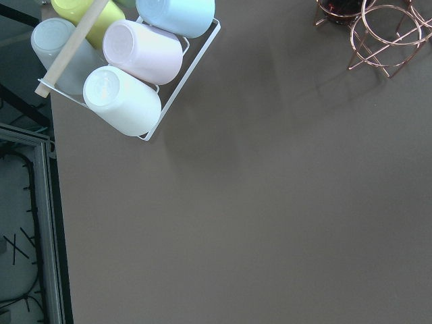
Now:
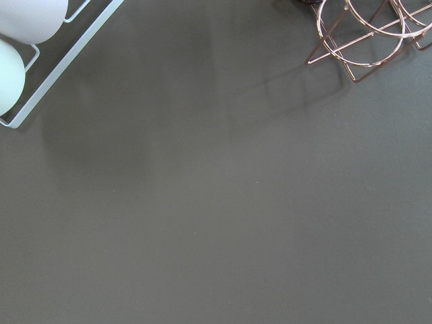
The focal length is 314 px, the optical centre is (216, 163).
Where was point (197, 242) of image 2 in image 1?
[277, 209]
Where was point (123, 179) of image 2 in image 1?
[220, 168]
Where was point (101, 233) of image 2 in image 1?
[209, 206]
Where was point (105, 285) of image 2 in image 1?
[215, 242]
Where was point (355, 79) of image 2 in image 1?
[389, 76]
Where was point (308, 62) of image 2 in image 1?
[349, 68]
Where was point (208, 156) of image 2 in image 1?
[279, 146]
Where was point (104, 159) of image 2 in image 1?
[207, 156]
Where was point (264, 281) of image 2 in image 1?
[331, 234]
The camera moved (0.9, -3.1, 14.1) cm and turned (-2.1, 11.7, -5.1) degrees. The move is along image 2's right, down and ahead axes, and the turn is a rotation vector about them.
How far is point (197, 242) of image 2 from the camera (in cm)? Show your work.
Match in image 1: (277, 209)
Lens distortion: small
With the camera's turn undone = (277, 209) rotated by (2.1, -11.7, 5.1) degrees = (208, 199)
Disparity in y = 199 - 242 = -43 px
Pixels from centre = 199 - 163 = 36 px
Depth = (focal length · move down - pixels from centre · move ahead) / disparity = (314 · (-3.1) - 36 · 14.1) / (-43) = (-973.4 - 507.6) / (-43) = -1481 / (-43) = 34.4 cm
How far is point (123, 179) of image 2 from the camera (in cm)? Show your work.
Match in image 1: (220, 168)
Lens distortion: small
With the camera's turn undone = (220, 168) rotated by (2.1, -11.7, 5.1) degrees = (155, 154)
Disparity in x = 155 - 123 = 32 px
Pixels from centre = 155 - 216 = -61 px
Depth = (focal length · move right - pixels from centre · move ahead) / disparity = (314 · 0.9 - (-61) · 14.1) / 32 = (282.6 - (-860.1)) / 32 = 1142.7 / 32 = 35.7 cm
